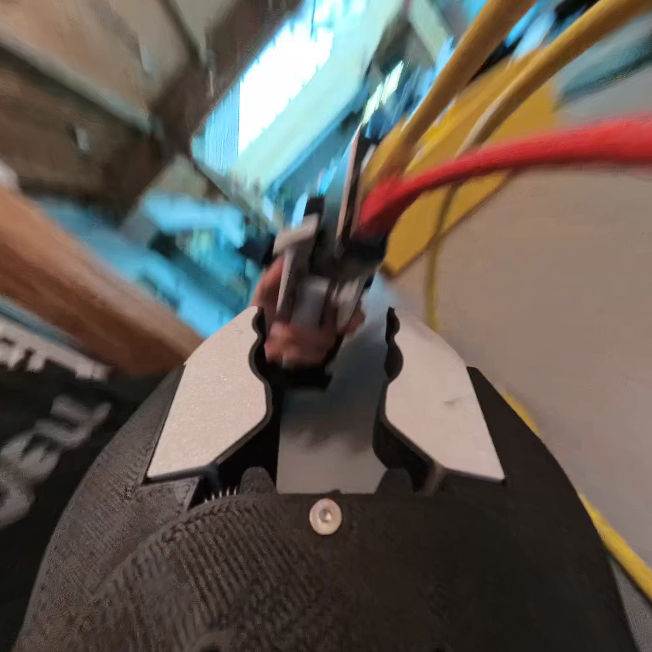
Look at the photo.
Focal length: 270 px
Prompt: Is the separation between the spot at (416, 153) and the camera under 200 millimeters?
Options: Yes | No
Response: Yes

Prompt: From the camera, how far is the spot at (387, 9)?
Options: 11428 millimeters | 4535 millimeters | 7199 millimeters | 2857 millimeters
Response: 4535 millimeters

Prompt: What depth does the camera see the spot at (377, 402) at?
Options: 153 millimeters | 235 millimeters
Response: 235 millimeters

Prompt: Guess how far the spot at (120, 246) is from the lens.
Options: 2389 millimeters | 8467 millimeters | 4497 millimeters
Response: 4497 millimeters

